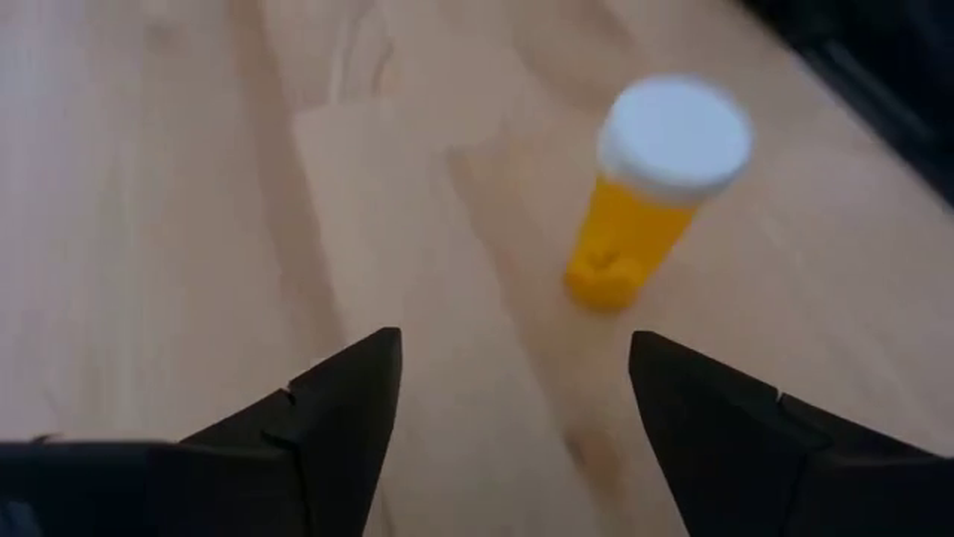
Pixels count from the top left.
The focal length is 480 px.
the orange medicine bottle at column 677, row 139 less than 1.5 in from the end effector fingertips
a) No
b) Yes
a
